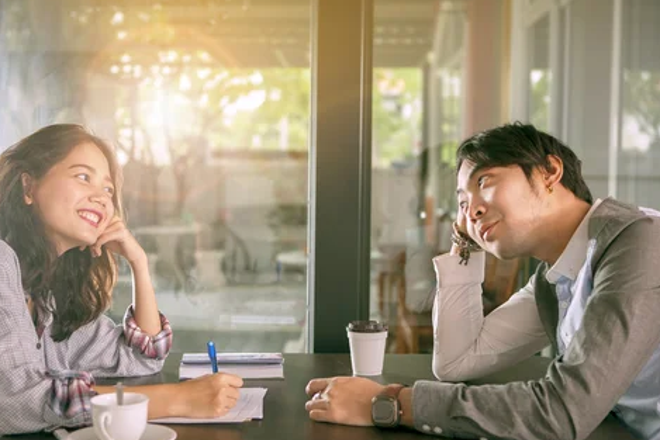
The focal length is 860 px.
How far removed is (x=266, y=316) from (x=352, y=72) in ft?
3.39

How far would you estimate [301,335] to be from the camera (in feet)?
10.1

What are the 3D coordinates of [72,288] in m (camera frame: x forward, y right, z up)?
(1.89, -0.57, -0.15)

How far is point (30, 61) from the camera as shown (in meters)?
2.82

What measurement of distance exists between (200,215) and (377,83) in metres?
0.86

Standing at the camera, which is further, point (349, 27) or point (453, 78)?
point (453, 78)

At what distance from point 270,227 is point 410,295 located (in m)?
0.61

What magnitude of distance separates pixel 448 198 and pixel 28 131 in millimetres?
1560

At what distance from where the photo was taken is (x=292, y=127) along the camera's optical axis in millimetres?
3034

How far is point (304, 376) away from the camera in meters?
1.89

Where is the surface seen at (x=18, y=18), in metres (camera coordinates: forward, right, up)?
(2.80, -1.02, 0.66)

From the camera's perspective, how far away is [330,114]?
248cm

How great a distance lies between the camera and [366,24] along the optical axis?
8.17 ft

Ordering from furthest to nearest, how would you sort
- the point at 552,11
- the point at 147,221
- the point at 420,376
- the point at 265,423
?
1. the point at 552,11
2. the point at 147,221
3. the point at 420,376
4. the point at 265,423

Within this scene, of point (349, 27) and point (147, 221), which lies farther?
point (147, 221)

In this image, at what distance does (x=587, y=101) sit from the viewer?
346cm

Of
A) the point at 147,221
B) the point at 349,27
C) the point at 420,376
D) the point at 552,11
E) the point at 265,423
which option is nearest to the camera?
the point at 265,423

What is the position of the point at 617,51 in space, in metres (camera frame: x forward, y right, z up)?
(3.28, 1.08, 0.64)

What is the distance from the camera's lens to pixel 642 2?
303cm

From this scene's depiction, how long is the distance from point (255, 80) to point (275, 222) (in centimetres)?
52

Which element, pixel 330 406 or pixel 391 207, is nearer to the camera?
pixel 330 406

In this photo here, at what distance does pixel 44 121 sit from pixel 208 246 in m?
0.74

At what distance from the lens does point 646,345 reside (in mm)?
1416
